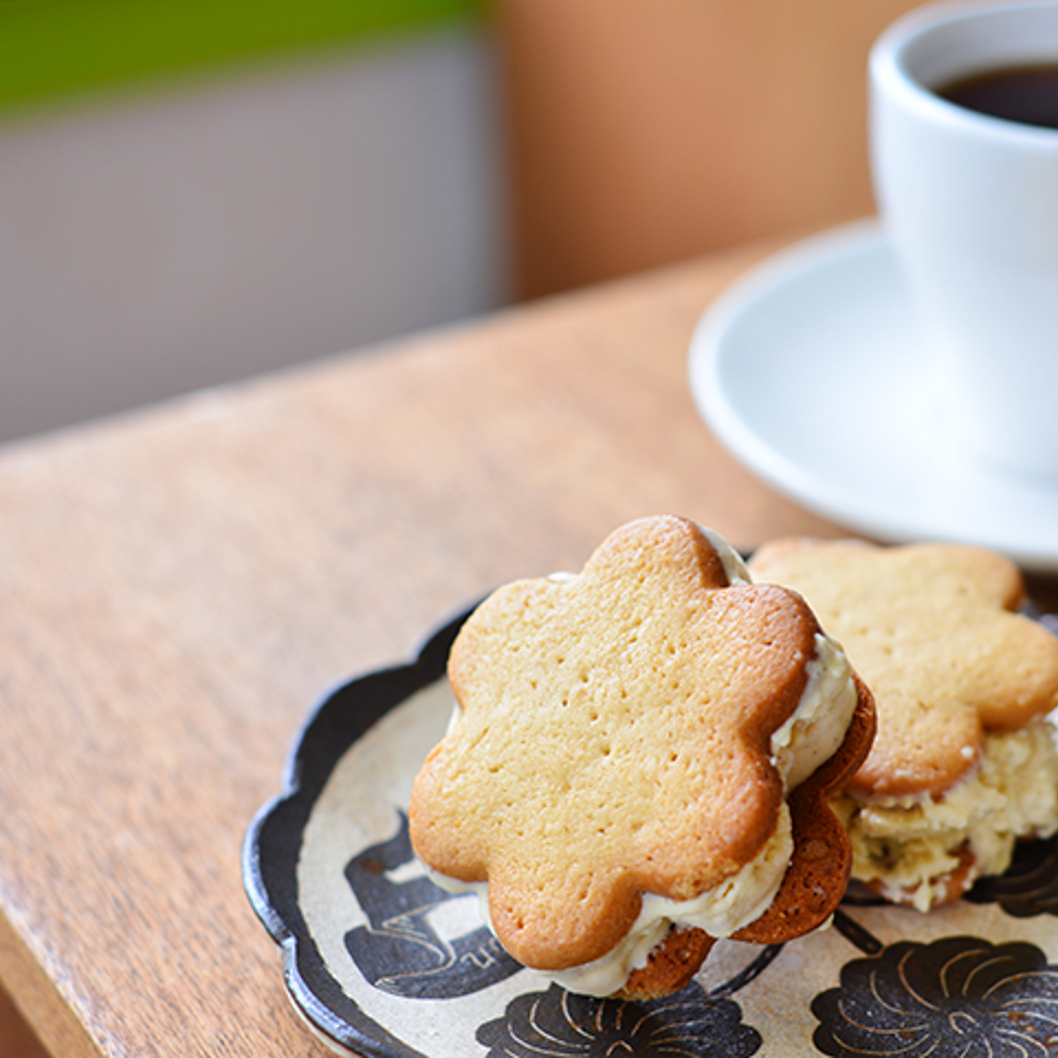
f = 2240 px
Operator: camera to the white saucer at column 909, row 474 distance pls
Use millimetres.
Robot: Maybe 429 millimetres.
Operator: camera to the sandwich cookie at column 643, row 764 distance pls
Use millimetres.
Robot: Maybe 301 millimetres.
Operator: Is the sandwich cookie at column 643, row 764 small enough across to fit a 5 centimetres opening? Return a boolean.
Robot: False
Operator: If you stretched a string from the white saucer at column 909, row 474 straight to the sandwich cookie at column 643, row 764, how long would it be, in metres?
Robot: Just about 0.141 metres.
